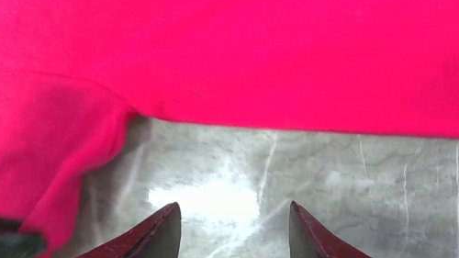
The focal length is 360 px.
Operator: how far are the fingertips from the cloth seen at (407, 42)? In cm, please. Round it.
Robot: 11cm
